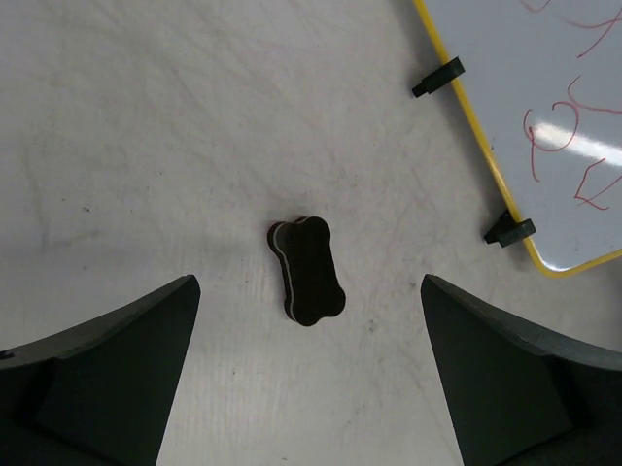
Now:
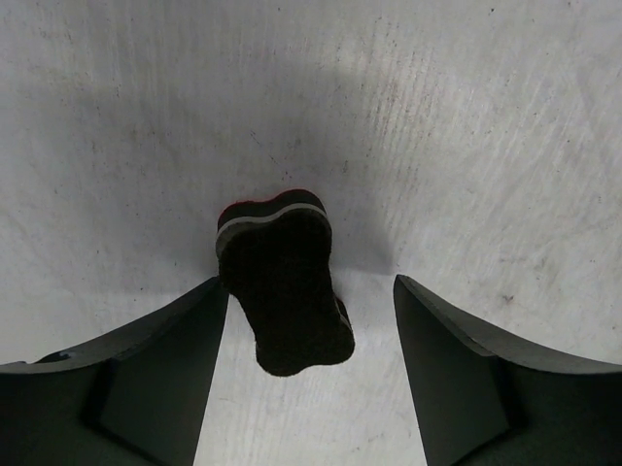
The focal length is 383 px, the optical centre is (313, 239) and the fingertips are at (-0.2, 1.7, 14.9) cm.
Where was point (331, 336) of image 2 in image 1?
[333, 294]
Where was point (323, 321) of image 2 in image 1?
[329, 283]
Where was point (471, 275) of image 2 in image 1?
[393, 269]
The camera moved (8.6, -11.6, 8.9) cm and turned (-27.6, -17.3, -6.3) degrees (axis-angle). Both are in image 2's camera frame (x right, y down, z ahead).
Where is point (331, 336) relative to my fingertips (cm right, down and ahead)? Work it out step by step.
Same point in image 1: (333, 294)
Lens distortion: small
Corrected for the turn = (333, 294) rotated by (27.6, 17.3, 6.3) degrees = (465, 109)
Disparity in y = 109 - 336 = -227 px
Pixels from centre = 109 - 239 = -130 px
Depth = (focal length · move down - pixels from centre · move ahead) / disparity = (383 · (-11.6) - (-130) · 8.9) / (-227) = (-4442.8 - (-1157)) / (-227) = -3285.8 / (-227) = 14.5 cm
Right of the camera = (x - centre x) · depth / focal length = (331 - 313) · 14.5 / 383 = 0.7 cm
Down from the camera = (y - centre y) · depth / focal length = (336 - 239) · 14.5 / 383 = 3.7 cm
Offset = (right, down, depth) - fingertips = (0.7, 3.7, 14.5) - (-0.2, 1.7, 14.9) = (0.9, 2.0, -0.4) cm
Between the fingers? yes
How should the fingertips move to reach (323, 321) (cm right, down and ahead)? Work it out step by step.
Same point in image 1: (329, 283)
Lens distortion: small
Corrected for the turn = (329, 283) rotated by (27.6, 17.3, 6.3) degrees = (463, 96)
Disparity in y = 96 - 321 = -225 px
Pixels from centre = 96 - 239 = -143 px
Depth = (focal length · move down - pixels from centre · move ahead) / disparity = (383 · (-11.6) - (-143) · 8.9) / (-225) = (-4442.8 - (-1272.7)) / (-225) = -3170.1 / (-225) = 14.1 cm
Right of the camera = (x - centre x) · depth / focal length = (323 - 313) · 14.1 / 383 = 0.4 cm
Down from the camera = (y - centre y) · depth / focal length = (321 - 239) · 14.1 / 383 = 3.0 cm
Offset = (right, down, depth) - fingertips = (0.4, 3.0, 14.1) - (-0.2, 1.7, 14.9) = (0.6, 1.3, -0.8) cm
Between the fingers? yes
